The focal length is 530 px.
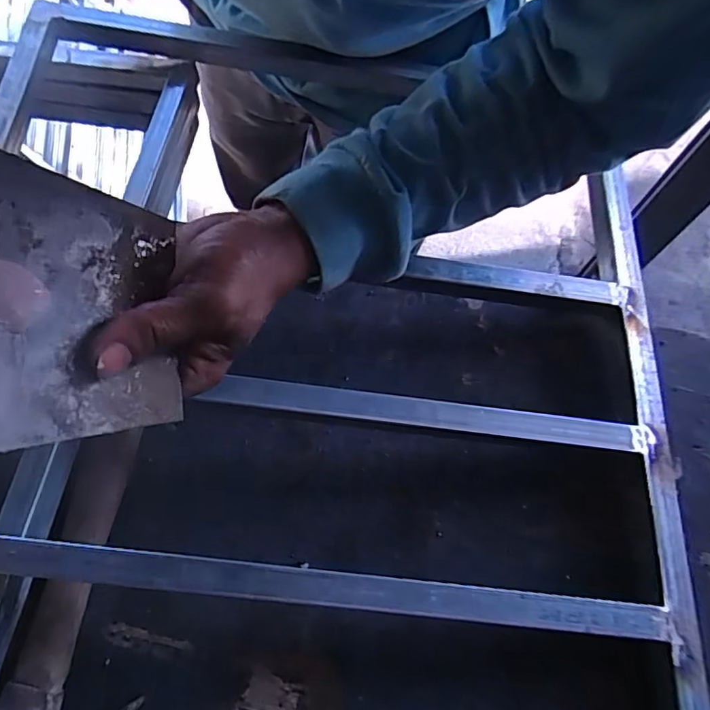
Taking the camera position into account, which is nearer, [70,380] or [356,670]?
[70,380]

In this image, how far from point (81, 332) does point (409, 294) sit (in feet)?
0.948

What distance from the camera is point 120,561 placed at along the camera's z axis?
0.281 metres

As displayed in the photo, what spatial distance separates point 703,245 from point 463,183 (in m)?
1.435

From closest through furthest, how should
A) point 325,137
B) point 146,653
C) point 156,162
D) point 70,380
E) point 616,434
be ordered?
point 70,380
point 146,653
point 616,434
point 156,162
point 325,137

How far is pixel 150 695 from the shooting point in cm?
31.5

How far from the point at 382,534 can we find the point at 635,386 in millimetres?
207

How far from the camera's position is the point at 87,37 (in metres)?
0.458

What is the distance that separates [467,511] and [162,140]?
0.373 meters

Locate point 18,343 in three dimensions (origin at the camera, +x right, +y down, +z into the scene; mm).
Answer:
(-142, -5, 207)

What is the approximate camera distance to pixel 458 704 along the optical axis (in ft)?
1.091

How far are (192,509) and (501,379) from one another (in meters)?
0.251

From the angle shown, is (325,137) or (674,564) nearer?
(674,564)

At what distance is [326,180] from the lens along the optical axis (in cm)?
29.4

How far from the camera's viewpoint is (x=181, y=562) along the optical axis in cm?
28.6

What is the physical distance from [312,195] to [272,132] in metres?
0.496

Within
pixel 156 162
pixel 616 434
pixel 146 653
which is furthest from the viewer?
pixel 156 162

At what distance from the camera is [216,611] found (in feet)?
1.110

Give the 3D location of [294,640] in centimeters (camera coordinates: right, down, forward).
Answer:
(-4.1, 18.5, 33.3)

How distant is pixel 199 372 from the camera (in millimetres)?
262

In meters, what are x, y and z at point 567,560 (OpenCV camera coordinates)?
(0.139, 0.139, 0.372)

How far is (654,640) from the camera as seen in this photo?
1.094 feet

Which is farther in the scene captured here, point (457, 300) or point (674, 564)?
point (457, 300)
